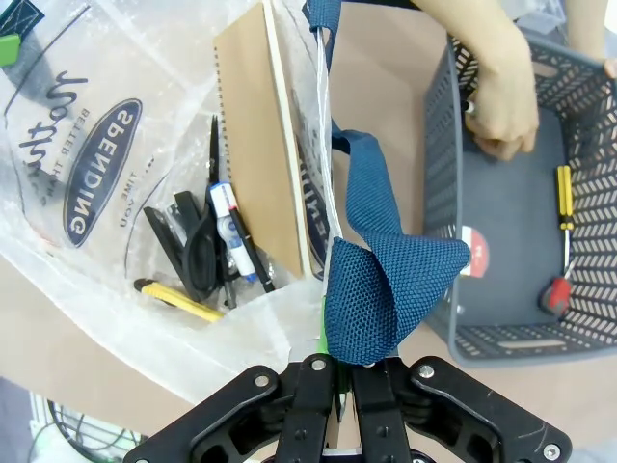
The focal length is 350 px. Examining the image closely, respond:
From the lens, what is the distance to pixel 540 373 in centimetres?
34.2

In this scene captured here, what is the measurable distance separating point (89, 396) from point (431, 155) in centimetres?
50.3

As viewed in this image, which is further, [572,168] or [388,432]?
[572,168]

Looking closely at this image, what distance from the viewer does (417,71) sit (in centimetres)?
39.1

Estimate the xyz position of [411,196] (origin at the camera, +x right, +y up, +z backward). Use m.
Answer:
(0.107, 0.047, -0.374)

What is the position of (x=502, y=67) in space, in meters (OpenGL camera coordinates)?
(0.158, 0.143, -0.239)

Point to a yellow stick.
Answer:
[178,299]

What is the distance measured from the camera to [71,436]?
750mm

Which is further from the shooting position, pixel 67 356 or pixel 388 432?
pixel 67 356

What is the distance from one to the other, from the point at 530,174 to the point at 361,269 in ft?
1.239

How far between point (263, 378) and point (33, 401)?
1467 mm

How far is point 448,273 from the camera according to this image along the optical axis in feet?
0.358

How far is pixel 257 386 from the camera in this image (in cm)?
9.8

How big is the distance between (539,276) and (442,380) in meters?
0.355

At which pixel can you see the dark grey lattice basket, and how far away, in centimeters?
(501, 232), 36.9 centimeters

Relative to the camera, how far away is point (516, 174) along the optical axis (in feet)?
1.237

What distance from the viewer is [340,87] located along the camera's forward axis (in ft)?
1.276

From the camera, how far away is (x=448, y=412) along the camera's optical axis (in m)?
0.089

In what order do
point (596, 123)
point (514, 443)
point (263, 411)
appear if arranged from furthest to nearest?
point (596, 123)
point (263, 411)
point (514, 443)
